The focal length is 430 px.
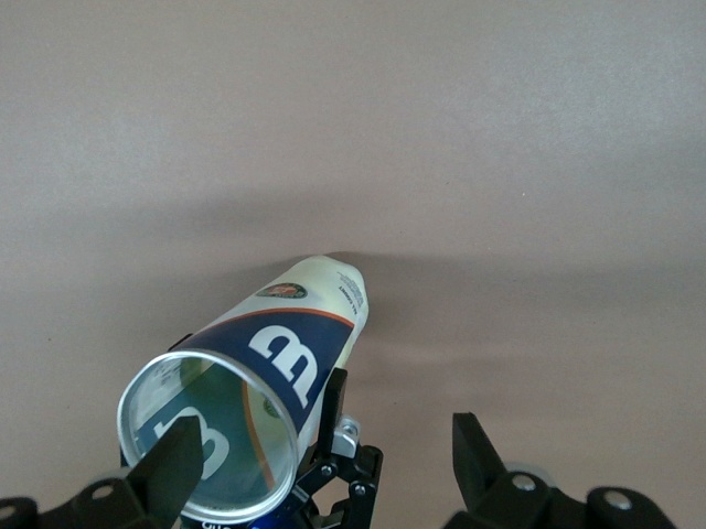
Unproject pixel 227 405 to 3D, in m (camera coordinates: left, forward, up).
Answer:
(0.062, 0.208, -0.068)

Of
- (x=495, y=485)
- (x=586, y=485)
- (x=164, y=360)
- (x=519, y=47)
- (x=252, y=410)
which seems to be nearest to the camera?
(x=495, y=485)

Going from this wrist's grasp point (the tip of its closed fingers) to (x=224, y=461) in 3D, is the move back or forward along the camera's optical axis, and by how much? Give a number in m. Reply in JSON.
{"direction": "forward", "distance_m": 0.026}

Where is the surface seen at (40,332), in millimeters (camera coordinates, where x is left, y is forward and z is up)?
(307, 411, -64)

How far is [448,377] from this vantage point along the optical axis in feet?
1.24

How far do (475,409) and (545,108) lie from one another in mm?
257

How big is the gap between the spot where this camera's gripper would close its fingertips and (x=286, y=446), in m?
0.04

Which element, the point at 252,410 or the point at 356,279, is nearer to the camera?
the point at 252,410

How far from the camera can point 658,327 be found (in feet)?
1.14

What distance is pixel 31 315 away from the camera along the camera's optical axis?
407mm

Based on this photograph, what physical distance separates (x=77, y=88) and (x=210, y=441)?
1.041 ft

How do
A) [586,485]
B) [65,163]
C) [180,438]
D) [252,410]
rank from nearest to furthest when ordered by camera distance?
[180,438] → [252,410] → [65,163] → [586,485]

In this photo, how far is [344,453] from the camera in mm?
211

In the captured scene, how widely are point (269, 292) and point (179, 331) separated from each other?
18.3cm

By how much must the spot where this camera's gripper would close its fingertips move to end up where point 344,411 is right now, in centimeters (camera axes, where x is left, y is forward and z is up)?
(-0.1, 23.4, -7.6)

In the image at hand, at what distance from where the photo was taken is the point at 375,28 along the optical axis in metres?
0.31

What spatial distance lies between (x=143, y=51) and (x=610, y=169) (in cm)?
37.3

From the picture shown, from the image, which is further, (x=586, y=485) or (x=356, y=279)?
(x=586, y=485)

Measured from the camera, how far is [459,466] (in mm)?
138

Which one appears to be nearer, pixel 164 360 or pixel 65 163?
pixel 164 360

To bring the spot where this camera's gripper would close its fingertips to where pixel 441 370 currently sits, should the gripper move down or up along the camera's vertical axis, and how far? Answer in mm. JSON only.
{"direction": "down", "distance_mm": 33}

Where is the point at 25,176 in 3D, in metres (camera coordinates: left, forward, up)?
(0.290, 0.371, 0.079)

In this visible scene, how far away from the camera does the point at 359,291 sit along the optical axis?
31.8cm

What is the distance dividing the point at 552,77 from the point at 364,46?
13.9cm

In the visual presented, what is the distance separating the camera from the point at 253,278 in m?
0.37

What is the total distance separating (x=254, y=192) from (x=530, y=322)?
0.835ft

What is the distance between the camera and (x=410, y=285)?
1.180 feet
